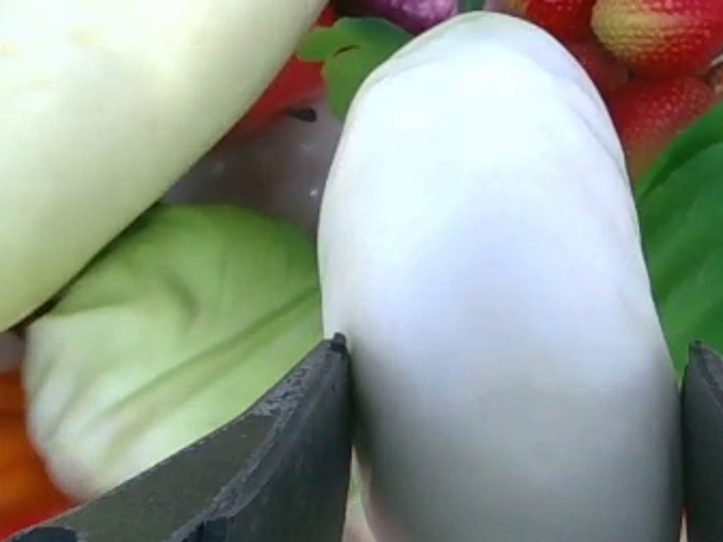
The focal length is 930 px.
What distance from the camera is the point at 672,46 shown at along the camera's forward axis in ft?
0.832

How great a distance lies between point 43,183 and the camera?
0.229 m

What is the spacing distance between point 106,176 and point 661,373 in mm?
151

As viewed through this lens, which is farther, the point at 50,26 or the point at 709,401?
the point at 50,26

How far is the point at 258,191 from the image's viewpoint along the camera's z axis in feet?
1.187

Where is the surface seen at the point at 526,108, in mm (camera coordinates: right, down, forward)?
(28, -28, 155)

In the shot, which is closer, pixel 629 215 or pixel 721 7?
pixel 629 215

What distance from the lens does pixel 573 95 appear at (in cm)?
16.1

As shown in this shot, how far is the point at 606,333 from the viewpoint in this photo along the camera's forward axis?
0.131m

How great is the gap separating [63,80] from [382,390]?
128 millimetres

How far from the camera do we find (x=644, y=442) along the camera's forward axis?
128mm

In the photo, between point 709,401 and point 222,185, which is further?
point 222,185

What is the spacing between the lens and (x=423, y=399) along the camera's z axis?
134 mm

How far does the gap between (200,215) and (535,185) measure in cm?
13.9

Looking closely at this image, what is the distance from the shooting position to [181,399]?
0.232 metres

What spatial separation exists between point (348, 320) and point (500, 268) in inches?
1.08

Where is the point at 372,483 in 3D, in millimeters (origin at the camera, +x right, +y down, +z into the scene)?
(2, 32, 142)

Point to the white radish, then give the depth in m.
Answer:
[496, 228], 0.140 m
